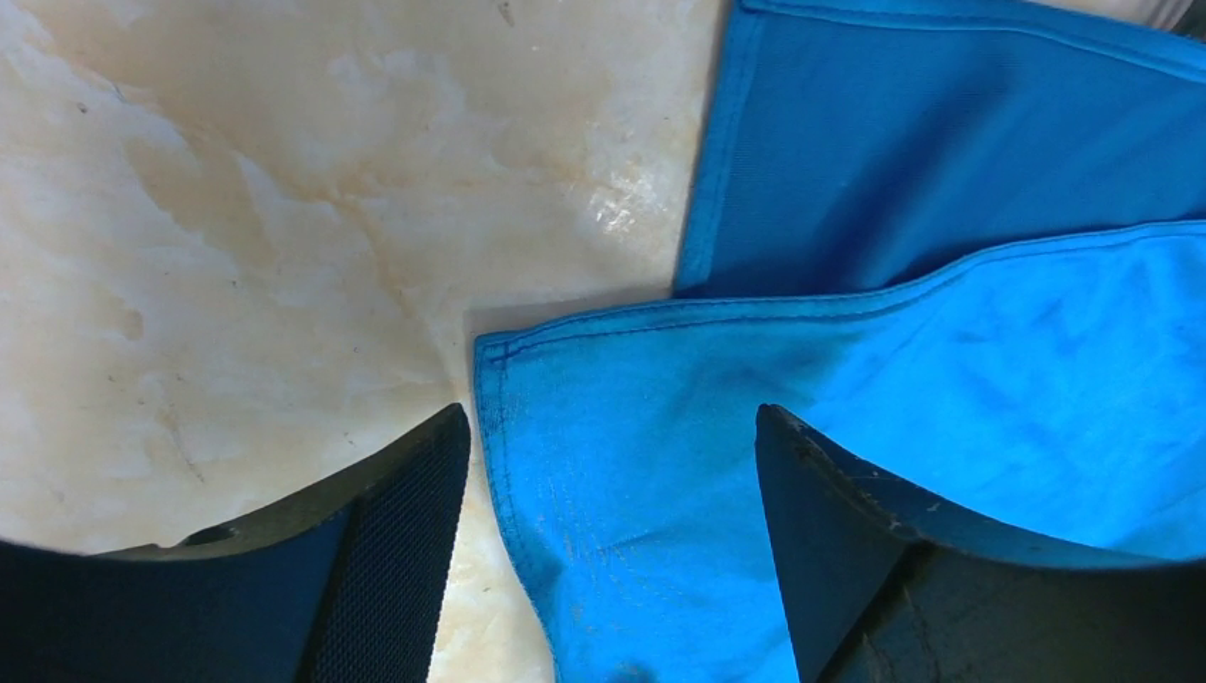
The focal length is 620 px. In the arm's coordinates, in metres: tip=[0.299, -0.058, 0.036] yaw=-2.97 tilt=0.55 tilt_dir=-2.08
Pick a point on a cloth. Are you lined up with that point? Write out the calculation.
Cloth: pixel (952, 192)
Where the gripper would land: (588, 385)
Error right in the picture ≈ 0.113 m
Error up in the picture ≈ 0.044 m
Picture right, in the arm's axes = (cos(yaw), sin(yaw)) = (cos(-2.97), sin(-2.97)) = (-0.985, -0.171)
Picture up, in the arm's axes = (-sin(yaw), cos(yaw)) = (0.171, -0.985)
Move = error right * picture right + error up * picture up = 0.113 * (-0.985, -0.171) + 0.044 * (0.171, -0.985) = (-0.104, -0.063) m
Target = tip + move = (0.299, -0.058) + (-0.104, -0.063) = (0.195, -0.121) m
Distance to move = sqrt((-0.104)^2 + (-0.063)^2) = 0.122 m
Lined up (within 0.02 m)? 0.122 >= 0.02, so no
